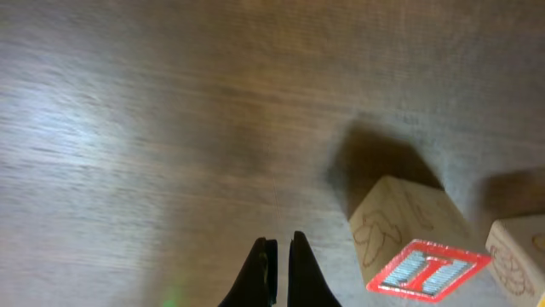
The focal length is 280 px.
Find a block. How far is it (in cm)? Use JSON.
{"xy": [419, 250], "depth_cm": 8.5}
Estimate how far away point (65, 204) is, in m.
0.122
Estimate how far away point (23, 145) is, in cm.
10.5
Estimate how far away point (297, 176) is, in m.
0.109
